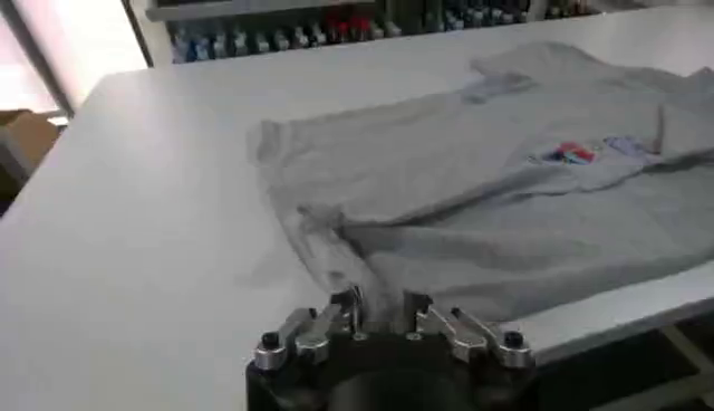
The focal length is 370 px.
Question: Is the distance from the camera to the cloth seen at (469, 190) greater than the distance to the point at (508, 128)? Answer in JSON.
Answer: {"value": false}

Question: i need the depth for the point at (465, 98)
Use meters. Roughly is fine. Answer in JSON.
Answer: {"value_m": 0.48}

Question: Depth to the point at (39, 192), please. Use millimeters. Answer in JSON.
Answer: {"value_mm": 368}

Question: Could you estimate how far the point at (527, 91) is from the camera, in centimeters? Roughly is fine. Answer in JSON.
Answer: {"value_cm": 49}

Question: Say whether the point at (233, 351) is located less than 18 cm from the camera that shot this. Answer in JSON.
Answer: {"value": false}

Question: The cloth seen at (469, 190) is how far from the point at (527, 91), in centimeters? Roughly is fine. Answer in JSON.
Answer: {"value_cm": 26}

